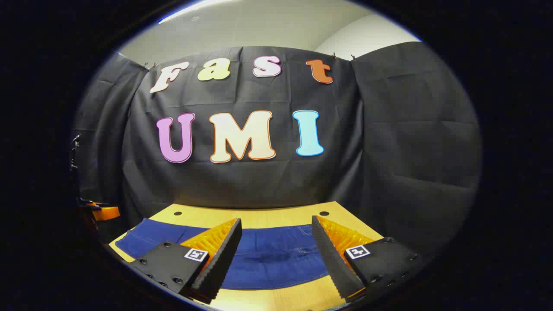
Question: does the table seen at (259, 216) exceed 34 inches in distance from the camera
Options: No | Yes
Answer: No

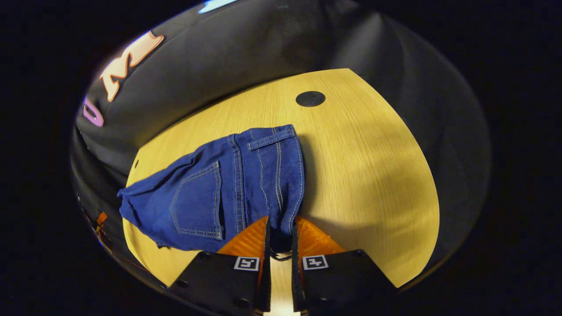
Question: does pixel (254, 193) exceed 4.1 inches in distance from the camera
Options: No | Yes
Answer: Yes

